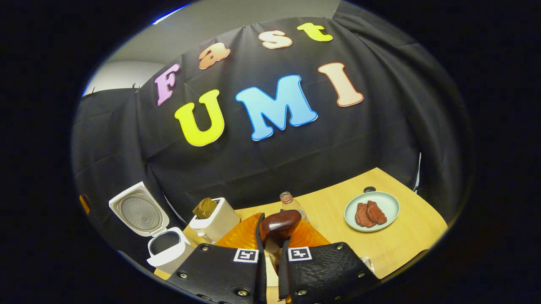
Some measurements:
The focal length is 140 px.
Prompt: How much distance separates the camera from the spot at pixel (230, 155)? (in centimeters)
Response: 69.9 centimeters

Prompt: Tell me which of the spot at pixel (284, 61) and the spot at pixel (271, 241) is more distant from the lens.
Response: the spot at pixel (284, 61)

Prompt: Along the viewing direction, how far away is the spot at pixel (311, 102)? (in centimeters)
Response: 61.8 centimeters

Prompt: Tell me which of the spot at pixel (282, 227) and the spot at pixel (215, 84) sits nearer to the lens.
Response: the spot at pixel (282, 227)

